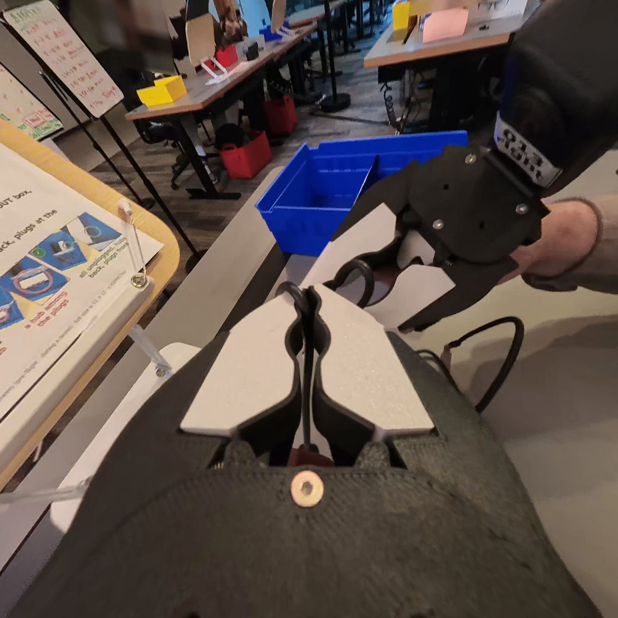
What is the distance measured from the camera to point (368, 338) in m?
0.091

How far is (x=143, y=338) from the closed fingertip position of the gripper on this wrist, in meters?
0.217

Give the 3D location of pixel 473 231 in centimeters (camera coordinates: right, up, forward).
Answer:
(9.2, 4.4, 14.6)

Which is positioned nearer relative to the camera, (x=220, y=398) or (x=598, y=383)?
(x=220, y=398)

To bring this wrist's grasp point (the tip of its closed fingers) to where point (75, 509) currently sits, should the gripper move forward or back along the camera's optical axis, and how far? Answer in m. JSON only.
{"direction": "forward", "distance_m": 0.141}

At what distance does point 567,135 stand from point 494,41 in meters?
1.622

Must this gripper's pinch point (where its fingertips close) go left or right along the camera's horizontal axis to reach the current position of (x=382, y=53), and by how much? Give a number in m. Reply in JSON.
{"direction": "right", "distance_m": 0.361}

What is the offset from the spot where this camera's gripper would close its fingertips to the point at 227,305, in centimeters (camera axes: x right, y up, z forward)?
(-13.5, -0.5, 28.7)

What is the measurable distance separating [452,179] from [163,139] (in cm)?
309.6

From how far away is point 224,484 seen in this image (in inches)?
1.94

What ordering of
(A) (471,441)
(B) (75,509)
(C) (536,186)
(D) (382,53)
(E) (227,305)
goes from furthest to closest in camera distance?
(D) (382,53) > (E) (227,305) > (B) (75,509) > (C) (536,186) > (A) (471,441)

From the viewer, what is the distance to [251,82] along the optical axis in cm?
214.9

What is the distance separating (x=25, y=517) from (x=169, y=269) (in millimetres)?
332

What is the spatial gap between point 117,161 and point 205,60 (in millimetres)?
2705

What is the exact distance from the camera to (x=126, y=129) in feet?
14.479

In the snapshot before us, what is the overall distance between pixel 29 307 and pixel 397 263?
0.264 meters

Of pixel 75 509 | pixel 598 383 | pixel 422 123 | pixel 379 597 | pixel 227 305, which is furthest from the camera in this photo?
pixel 422 123

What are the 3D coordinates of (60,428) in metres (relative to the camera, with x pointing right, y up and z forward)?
(-1.144, -0.552, 1.194)

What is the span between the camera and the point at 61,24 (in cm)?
100.2

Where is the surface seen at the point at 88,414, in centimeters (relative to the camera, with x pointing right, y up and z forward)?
(-30.5, -14.6, 35.8)

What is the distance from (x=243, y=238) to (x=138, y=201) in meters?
2.773

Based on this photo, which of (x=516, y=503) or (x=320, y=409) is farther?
(x=320, y=409)

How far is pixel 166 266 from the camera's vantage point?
252 mm

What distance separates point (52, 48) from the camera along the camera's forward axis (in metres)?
0.969

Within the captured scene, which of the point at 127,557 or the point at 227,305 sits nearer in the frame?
the point at 127,557

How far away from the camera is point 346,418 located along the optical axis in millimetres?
66

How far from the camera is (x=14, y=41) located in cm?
369.8
